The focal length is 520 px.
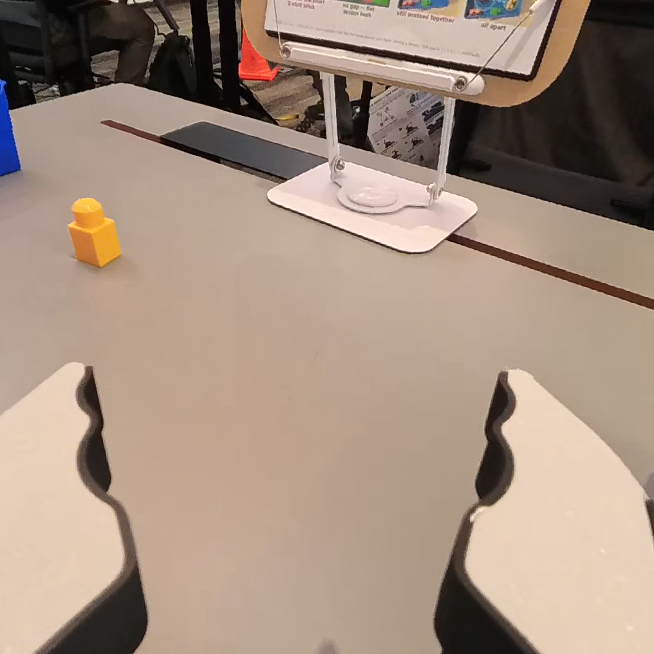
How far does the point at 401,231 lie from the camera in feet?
2.019

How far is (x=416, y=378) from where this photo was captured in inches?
16.59

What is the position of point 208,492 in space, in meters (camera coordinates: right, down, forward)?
(-0.077, 0.109, 0.318)

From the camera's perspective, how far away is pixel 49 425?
94mm

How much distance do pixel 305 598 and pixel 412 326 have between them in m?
0.272

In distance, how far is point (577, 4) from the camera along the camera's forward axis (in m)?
0.472

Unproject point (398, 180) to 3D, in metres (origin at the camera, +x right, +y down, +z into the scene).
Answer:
(0.090, -0.183, 0.724)

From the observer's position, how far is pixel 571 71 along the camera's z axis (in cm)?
110.7

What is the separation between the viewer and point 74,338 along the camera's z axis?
43.2 centimetres

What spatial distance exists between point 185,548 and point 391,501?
0.133 metres

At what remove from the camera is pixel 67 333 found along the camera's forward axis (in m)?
0.439

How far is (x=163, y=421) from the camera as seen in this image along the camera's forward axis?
365mm

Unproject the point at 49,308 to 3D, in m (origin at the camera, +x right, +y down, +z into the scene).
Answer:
(-0.255, -0.013, 0.464)

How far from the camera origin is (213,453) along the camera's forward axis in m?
0.345
